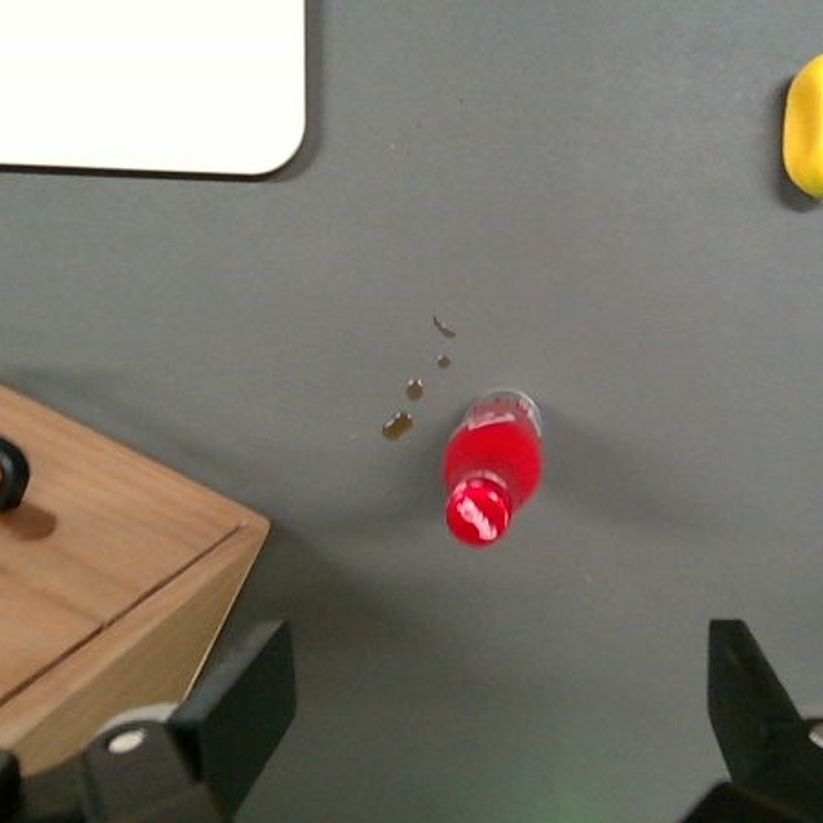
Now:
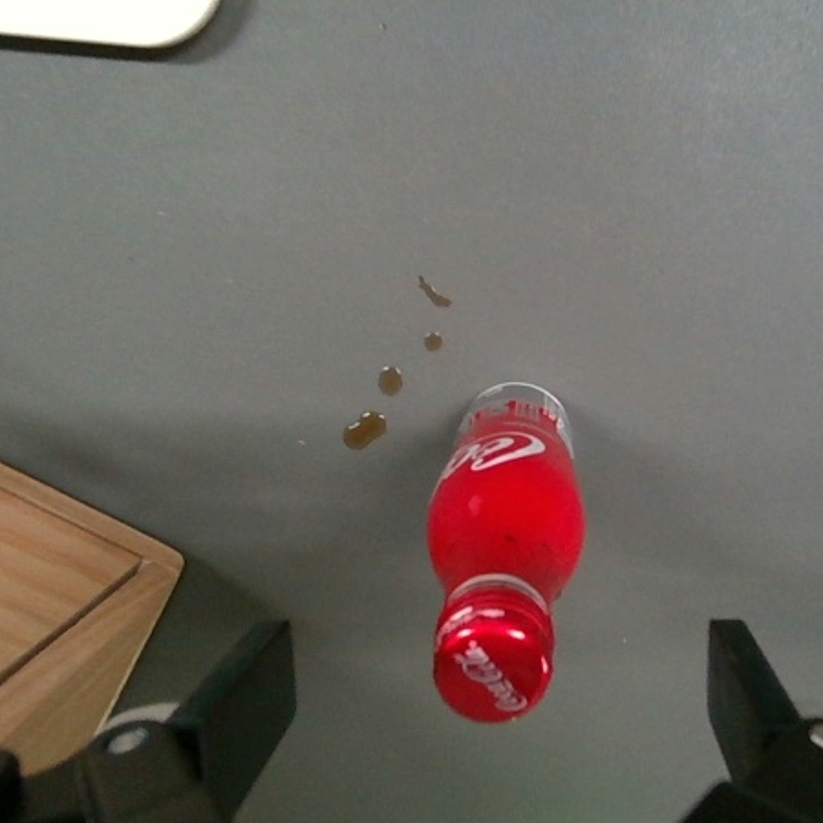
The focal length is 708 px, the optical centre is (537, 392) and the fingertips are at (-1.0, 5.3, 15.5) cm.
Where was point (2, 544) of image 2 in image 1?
[155, 503]
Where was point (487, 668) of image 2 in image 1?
[474, 513]
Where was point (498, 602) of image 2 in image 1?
[480, 482]
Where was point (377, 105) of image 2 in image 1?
[403, 204]
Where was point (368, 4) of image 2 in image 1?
[397, 140]
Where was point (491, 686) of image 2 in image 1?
[476, 524]
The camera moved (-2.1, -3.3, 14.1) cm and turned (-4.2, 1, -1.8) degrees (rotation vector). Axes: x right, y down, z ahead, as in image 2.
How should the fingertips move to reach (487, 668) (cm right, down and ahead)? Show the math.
Same point in image 1: (474, 513)
Lens distortion: small
With the camera's turn undone = (474, 513) rotated by (4.2, -1, 1.8) degrees = (459, 458)
Disparity in y = 458 - 668 = -210 px
Pixels from centre = 458 - 392 = 66 px
Depth = (focal length * move down - pixels from centre * move ahead) / disparity = (708 * (-3.3) - 66 * 14.1) / (-210) = (-2336.4 - 930.6) / (-210) = -3267 / (-210) = 15.6 cm
Right of the camera = (x - centre x) * depth / focal length = (487 - 537) * 15.6 / 708 = -1.1 cm
Down from the camera = (y - centre y) * depth / focal length = (668 - 392) * 15.6 / 708 = 6.1 cm
From the fingertips = (right, down, depth) - fingertips = (-1.1, 6.1, 15.6) - (-1.0, 5.3, 15.5) = (-0.1, 0.8, 0.1) cm
If I closed now, would that point be between the fingertips? yes
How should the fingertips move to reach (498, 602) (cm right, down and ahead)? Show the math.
Same point in image 1: (480, 482)
Lens distortion: small
With the camera's turn undone = (480, 482) rotated by (4.2, -1, 1.8) degrees = (466, 428)
Disparity in y = 428 - 602 = -174 px
Pixels from centre = 428 - 392 = 36 px
Depth = (focal length * move down - pixels from centre * move ahead) / disparity = (708 * (-3.3) - 36 * 14.1) / (-174) = (-2336.4 - 507.6) / (-174) = -2844 / (-174) = 16.3 cm
Right of the camera = (x - centre x) * depth / focal length = (498 - 537) * 16.3 / 708 = -0.9 cm
Down from the camera = (y - centre y) * depth / focal length = (602 - 392) * 16.3 / 708 = 4.8 cm
From the fingertips = (right, down, depth) - fingertips = (-0.9, 4.8, 16.3) - (-1.0, 5.3, 15.5) = (0.1, -0.5, 0.8) cm
If I closed now, would that point be between the fingertips? maybe
